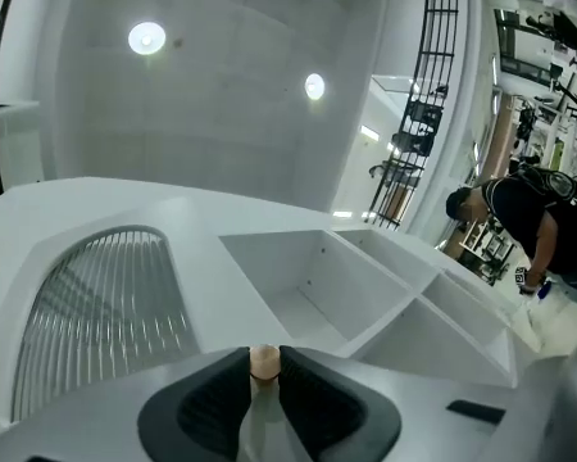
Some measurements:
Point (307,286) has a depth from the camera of 68.2 cm.
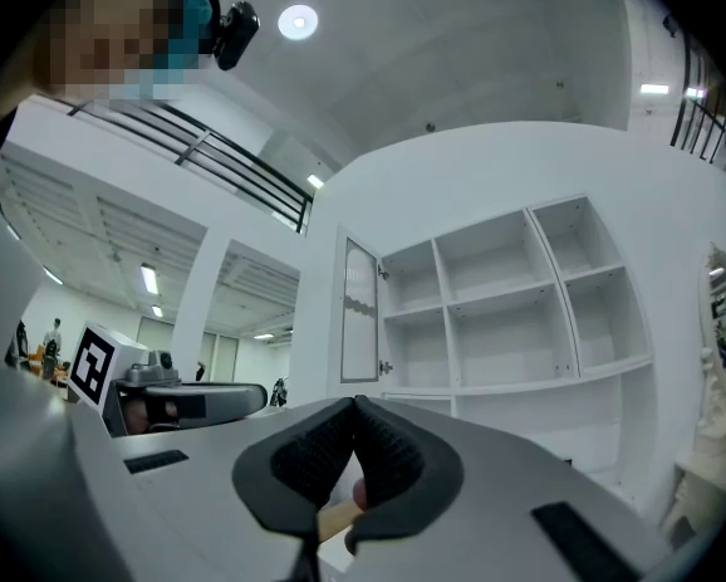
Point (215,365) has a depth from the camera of 532.0 cm.
